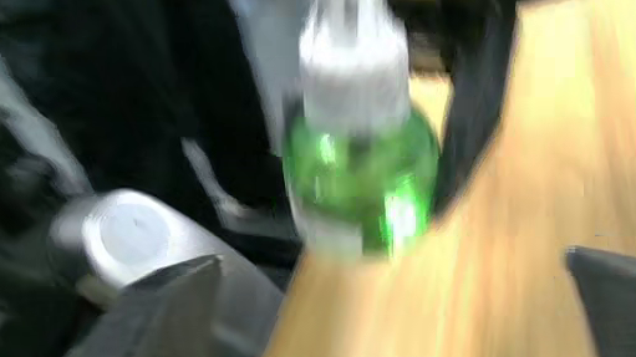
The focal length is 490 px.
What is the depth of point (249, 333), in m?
0.429
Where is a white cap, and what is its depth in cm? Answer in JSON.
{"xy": [354, 47], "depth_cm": 10.9}
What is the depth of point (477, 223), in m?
0.313
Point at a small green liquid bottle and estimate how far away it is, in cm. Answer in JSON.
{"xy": [360, 148], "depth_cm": 12.5}
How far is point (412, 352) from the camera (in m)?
0.261
